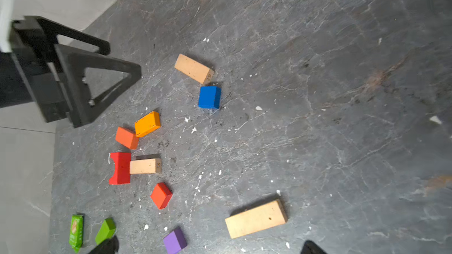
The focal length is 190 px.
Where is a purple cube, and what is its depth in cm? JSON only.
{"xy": [174, 241], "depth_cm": 29.5}
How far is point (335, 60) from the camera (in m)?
0.211
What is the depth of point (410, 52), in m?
0.178
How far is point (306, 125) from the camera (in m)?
0.221
